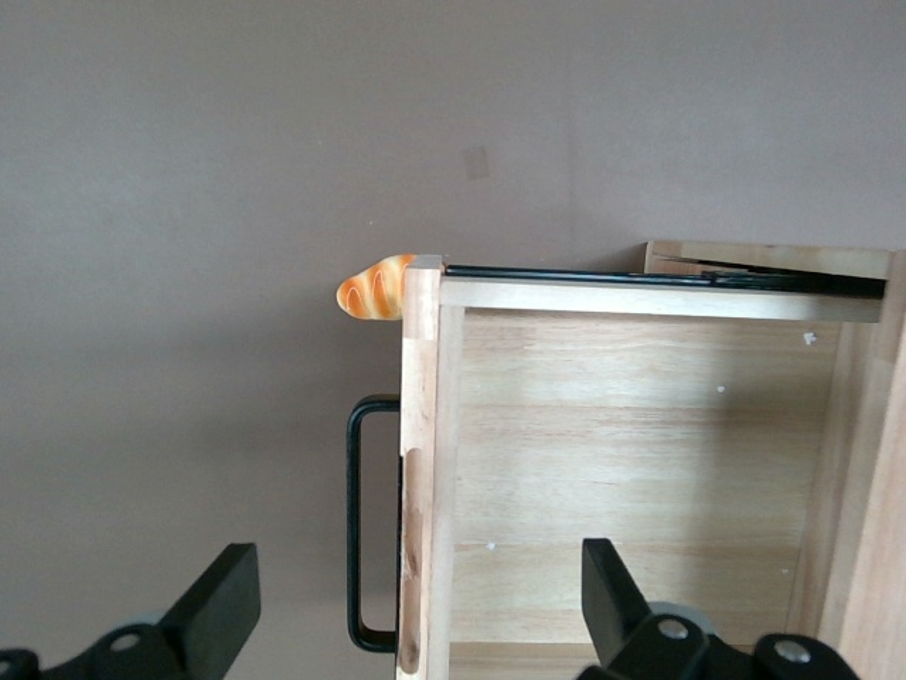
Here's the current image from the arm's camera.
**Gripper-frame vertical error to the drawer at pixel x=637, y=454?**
Down: 5.8 cm

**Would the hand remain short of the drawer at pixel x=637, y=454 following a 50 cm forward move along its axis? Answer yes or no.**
No

